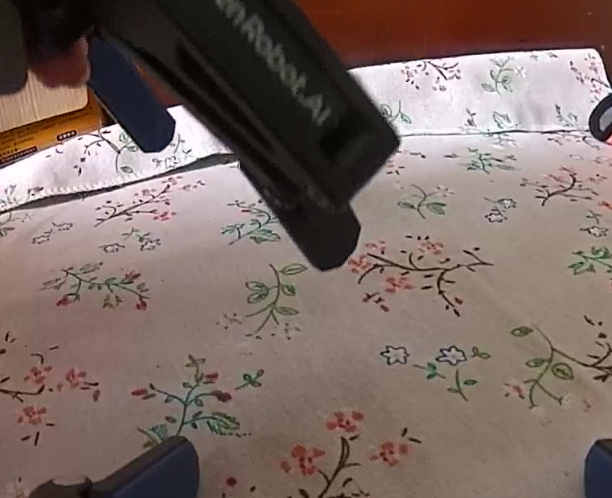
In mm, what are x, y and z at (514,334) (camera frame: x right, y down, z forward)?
(70, 29, 190)

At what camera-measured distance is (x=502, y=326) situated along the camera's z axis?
0.638 feet

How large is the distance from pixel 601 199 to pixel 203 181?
0.211m

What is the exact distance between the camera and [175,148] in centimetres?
33.7

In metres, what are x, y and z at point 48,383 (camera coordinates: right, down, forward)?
(-0.089, 0.043, 0.185)

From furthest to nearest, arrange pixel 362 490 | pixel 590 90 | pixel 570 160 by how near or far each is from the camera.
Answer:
pixel 590 90 → pixel 570 160 → pixel 362 490

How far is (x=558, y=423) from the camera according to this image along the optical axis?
15.5 cm

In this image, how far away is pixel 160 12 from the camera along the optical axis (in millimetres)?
90

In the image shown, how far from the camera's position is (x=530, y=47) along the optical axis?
1.373 ft

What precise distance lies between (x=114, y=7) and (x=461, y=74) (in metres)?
0.321

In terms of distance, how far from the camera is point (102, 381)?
0.607ft

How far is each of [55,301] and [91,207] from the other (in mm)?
90

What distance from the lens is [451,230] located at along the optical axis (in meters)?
0.252

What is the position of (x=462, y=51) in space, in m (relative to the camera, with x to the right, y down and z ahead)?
(0.110, -0.146, 0.405)

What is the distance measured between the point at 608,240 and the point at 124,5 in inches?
8.80

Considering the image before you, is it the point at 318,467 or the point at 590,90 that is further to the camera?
the point at 590,90

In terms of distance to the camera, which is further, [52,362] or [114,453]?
[52,362]

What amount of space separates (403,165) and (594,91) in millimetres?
207

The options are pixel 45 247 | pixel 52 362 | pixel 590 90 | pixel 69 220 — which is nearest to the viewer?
pixel 52 362

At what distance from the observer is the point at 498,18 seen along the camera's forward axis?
1.311 ft

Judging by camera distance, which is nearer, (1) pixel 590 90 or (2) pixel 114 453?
(2) pixel 114 453

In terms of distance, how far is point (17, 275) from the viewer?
0.247m

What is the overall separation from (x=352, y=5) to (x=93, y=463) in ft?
1.050
